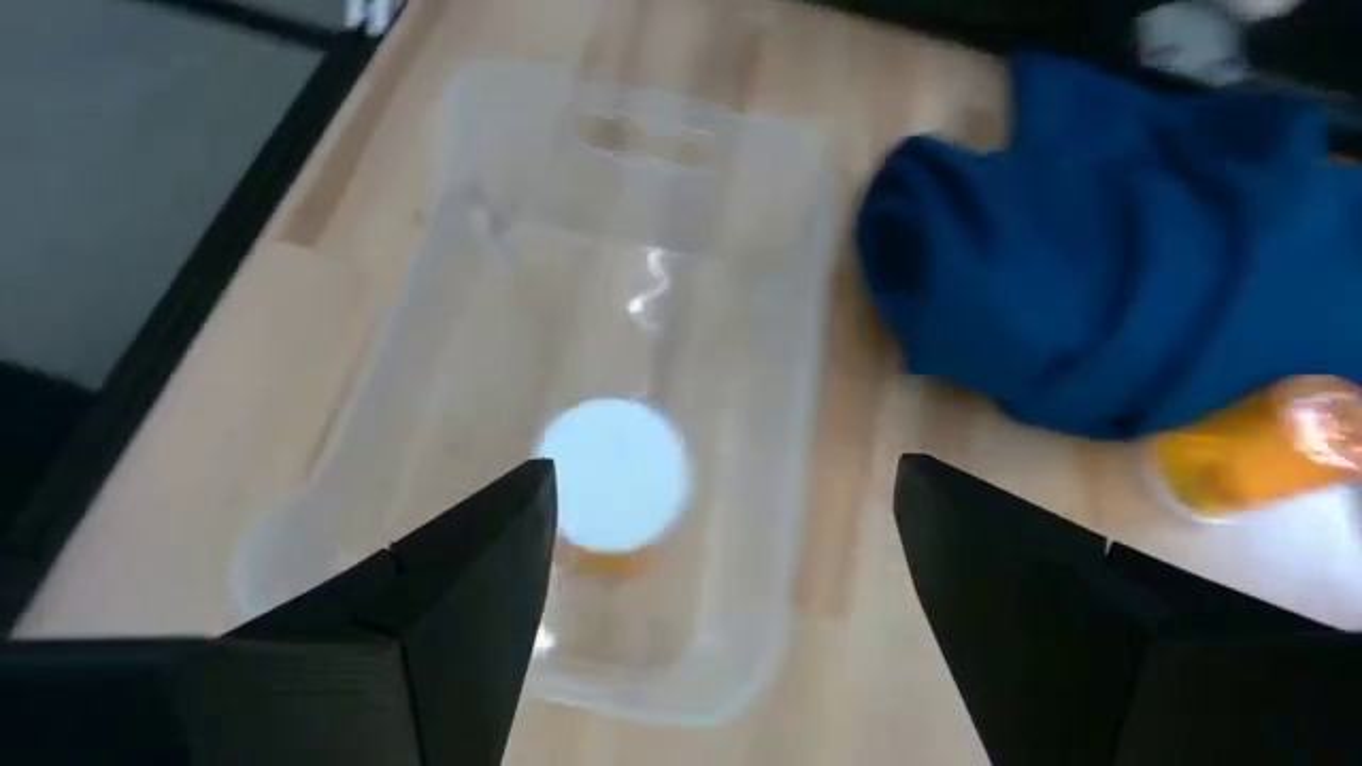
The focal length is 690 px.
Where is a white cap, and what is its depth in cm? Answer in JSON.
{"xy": [611, 481], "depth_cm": 20.5}
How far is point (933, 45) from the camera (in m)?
0.397
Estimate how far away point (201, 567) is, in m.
0.242
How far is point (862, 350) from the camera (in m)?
0.309
